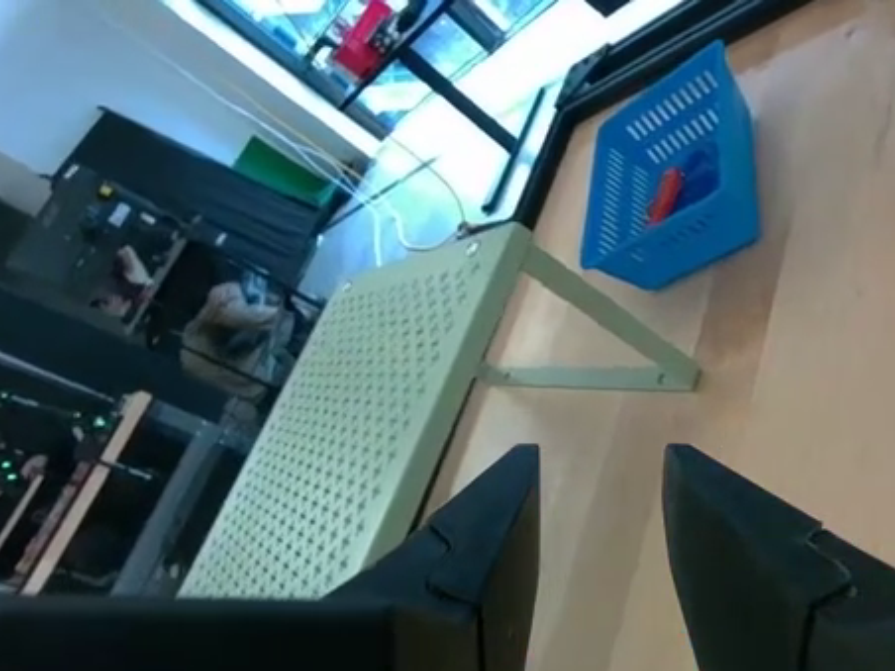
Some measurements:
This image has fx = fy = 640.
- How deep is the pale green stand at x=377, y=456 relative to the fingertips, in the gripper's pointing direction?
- 16.8 centimeters
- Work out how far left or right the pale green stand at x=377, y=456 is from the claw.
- 8.7 centimeters left
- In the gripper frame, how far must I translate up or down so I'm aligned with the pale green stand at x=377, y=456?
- 8.7 centimeters down
